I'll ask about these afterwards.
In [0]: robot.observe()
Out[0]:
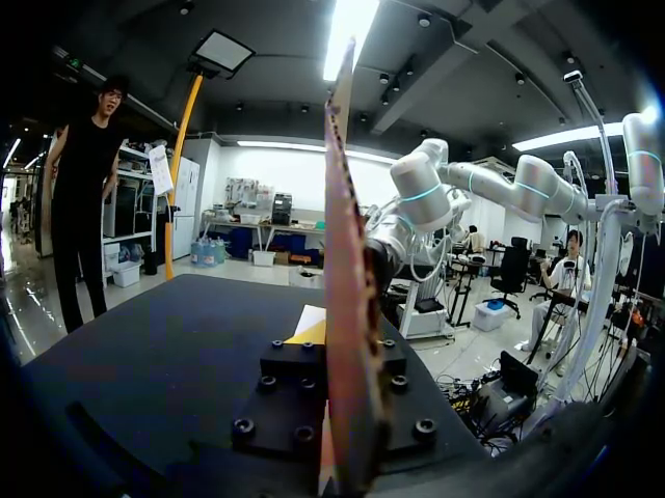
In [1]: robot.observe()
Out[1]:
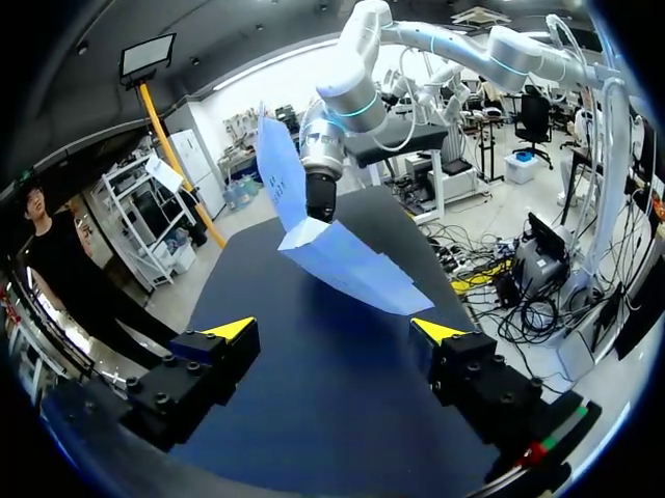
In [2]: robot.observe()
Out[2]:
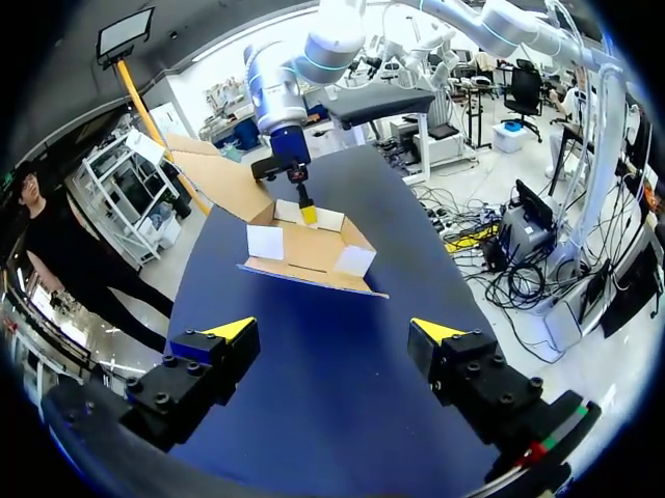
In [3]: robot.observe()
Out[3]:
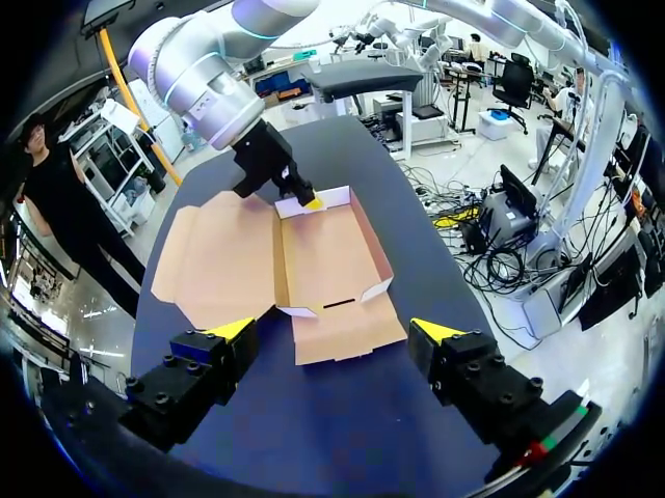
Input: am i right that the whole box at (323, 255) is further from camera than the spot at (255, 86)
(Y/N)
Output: N
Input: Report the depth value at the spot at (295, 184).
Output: Its depth is about 0.33 meters.
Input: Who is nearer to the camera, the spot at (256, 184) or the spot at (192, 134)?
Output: the spot at (256, 184)
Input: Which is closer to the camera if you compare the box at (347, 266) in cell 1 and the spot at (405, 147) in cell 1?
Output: It looks like the box at (347, 266) in cell 1 is nearer.
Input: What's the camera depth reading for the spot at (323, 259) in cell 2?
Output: Roughly 0.29 meters from the viewpoint.
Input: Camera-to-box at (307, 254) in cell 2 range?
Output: The camera is 0.29 meters from the box at (307, 254) in cell 2.
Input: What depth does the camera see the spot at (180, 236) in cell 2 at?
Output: Looks like 2.49 meters.
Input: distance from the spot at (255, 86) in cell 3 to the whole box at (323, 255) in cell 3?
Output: It comes to 4.41 meters.
